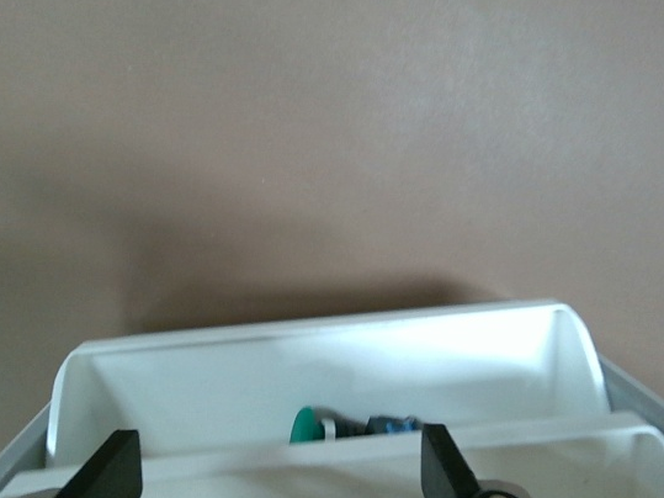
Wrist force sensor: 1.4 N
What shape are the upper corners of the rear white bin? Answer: Rounded
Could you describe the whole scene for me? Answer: White open bins sit in front of a plain brownish wall, with a soft shadow cast above them. An item with green, black and blue parts peeks out from the rear bin. Two dark gripper fingers reach in from the bottom edge.
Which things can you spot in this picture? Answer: There are white bins, a partly hidden item with green, black and blue parts, grey side rails, a plain wall and two dark gripper fingers.
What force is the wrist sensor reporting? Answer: 1.4 N
Compute the lateral displacement of the spot at (323,382) from the center of the fingertips. Give it in inches. Just the number. Use signs: + is right. Answer: 0.6
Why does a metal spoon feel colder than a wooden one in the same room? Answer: Metal conducts heat away from your hand faster than wood does.
